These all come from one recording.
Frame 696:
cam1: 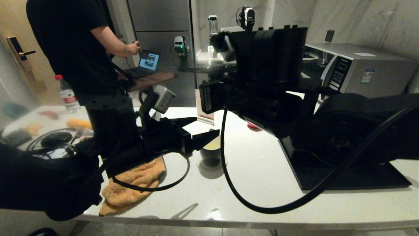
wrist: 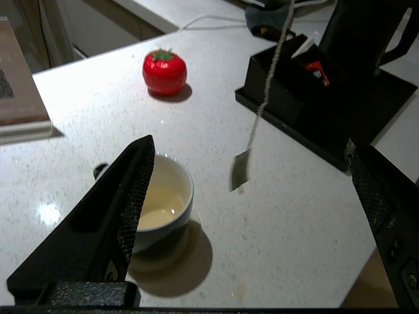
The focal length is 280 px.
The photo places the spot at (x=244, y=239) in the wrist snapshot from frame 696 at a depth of 35 centimeters.
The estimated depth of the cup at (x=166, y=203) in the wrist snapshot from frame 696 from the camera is 32 centimeters.
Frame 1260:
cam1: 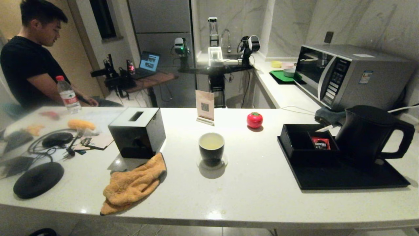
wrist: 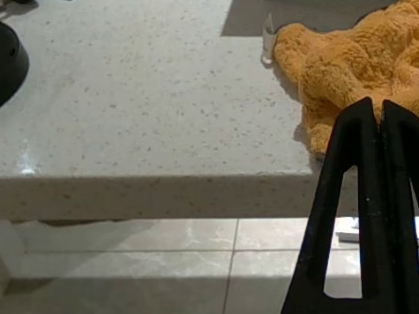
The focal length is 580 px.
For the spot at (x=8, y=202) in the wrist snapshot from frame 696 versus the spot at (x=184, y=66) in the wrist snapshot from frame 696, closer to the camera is the spot at (x=8, y=202) in the wrist snapshot from frame 696.
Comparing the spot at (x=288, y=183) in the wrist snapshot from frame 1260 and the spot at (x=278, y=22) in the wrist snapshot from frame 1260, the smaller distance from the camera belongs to the spot at (x=288, y=183) in the wrist snapshot from frame 1260.
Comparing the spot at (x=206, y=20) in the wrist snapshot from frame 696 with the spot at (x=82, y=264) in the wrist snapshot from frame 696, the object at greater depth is the spot at (x=206, y=20) in the wrist snapshot from frame 696.
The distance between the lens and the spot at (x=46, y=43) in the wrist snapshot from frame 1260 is 45 centimeters.
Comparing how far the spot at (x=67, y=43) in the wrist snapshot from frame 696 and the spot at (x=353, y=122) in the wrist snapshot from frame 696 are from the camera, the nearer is the spot at (x=353, y=122) in the wrist snapshot from frame 696.
